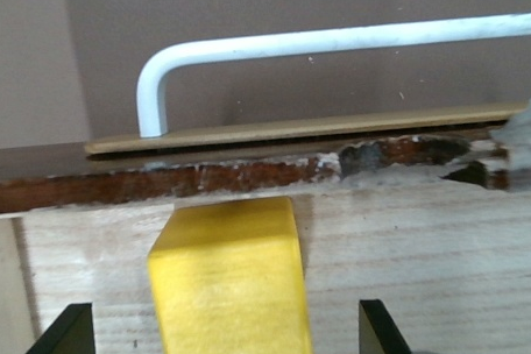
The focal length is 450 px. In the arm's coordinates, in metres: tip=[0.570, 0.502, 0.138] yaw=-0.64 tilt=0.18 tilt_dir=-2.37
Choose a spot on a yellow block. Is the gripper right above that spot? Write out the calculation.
Yellow block: at (228, 289)
Going straight down, the gripper lands at: (227, 309)
Gap right in the image ≈ 0.003 m
Gap up in the image ≈ 0.025 m
Image right, in the arm's axes = (cos(yaw), sin(yaw)) = (cos(-0.64), sin(-0.64)) = (0.802, -0.597)
Image up, in the arm's axes = (-sin(yaw), cos(yaw)) = (0.597, 0.802)
Move = gap right × image right + gap up × image up = 0.003 × (0.802, -0.597) + 0.025 × (0.597, 0.802) = (0.017, 0.018) m
New position = tip + move = (0.570, 0.502) + (0.017, 0.018) = (0.587, 0.520) m
Length of the move = √(0.017² + 0.018²) = 0.025 m
Lined up (within 0.02 m)? 0.025 ≥ 0.02, so no
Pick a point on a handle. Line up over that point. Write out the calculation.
Handle: at (382, 36)
Going straight down, the gripper lands at: (227, 309)
Gap right in the image ≈ 0.052 m
Gap up in the image ≈ 0.096 m
Image right, in the arm's axes = (cos(yaw), sin(yaw)) = (cos(-0.64), sin(-0.64)) = (0.802, -0.597)
Image up, in the arm's axes = (-sin(yaw), cos(yaw)) = (0.597, 0.802)
Move = gap right × image right + gap up × image up = 0.052 × (0.802, -0.597) + 0.096 × (0.597, 0.802) = (0.099, 0.046) m
New position = tip + move = (0.570, 0.502) + (0.099, 0.046) = (0.669, 0.548) m
Length of the move = √(0.099² + 0.046²) = 0.109 m
Lined up to begin with (within 0.02 m)? 0.109 ≥ 0.02, so no
